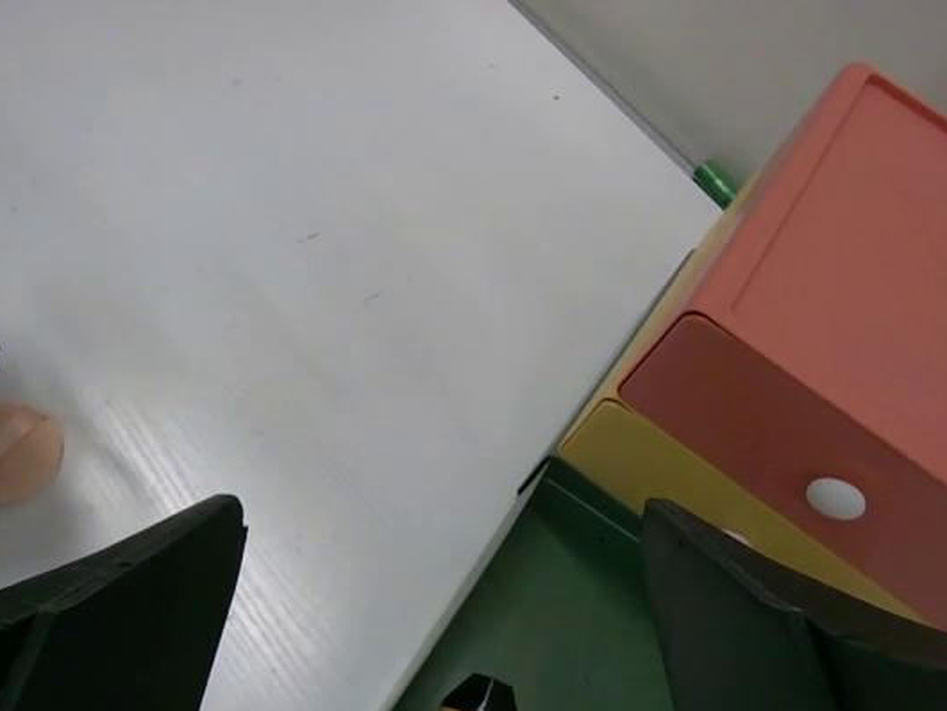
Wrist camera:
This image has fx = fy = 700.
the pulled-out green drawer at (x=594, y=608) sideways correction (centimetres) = right: 8.3
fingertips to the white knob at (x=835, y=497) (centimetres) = 19.5
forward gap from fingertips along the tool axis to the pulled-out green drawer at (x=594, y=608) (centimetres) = 10.8
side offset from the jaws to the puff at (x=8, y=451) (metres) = left: 0.244
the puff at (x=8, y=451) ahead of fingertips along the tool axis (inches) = 5.9
